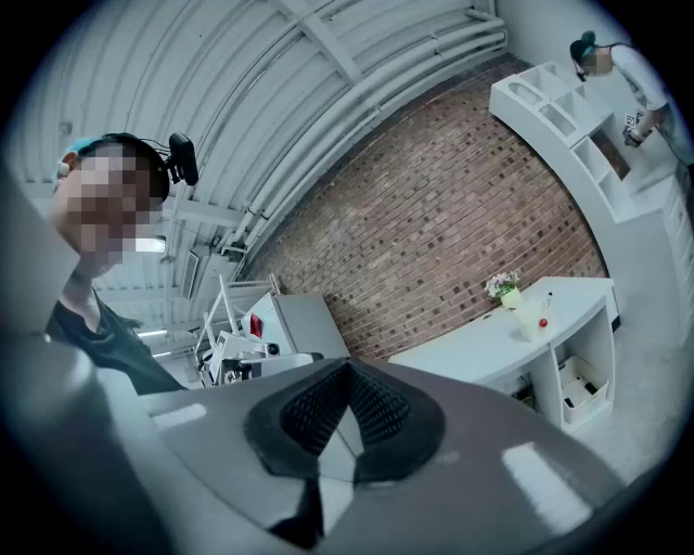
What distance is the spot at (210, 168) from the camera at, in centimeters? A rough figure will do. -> about 114 centimeters
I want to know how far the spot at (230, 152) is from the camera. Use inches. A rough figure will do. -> about 44 inches
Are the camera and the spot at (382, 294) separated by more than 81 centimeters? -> yes
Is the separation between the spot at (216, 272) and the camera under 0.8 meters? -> no
